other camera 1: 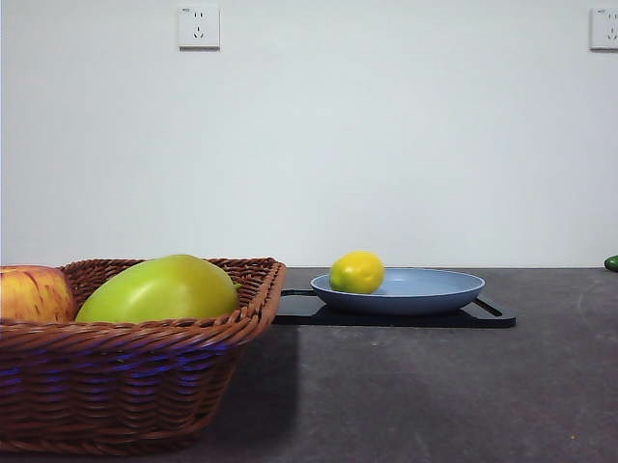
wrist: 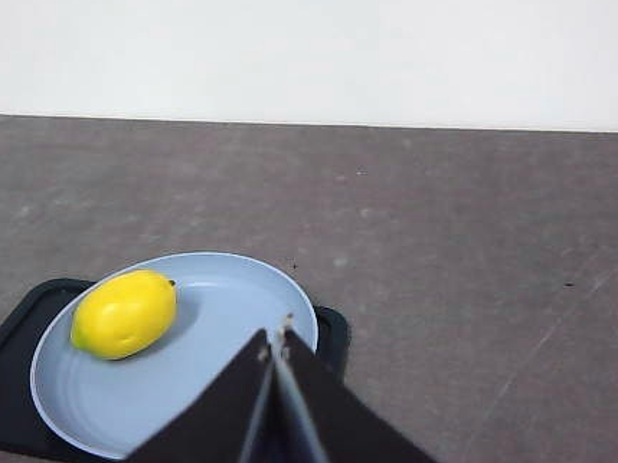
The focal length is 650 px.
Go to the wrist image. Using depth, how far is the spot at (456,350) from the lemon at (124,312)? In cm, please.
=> ~24 cm
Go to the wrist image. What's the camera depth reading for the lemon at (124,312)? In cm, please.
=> ~44 cm
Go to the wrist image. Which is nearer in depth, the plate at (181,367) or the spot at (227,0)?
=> The plate at (181,367)
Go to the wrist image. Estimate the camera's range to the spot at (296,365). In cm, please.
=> ~11 cm
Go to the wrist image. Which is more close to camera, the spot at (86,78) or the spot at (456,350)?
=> The spot at (456,350)
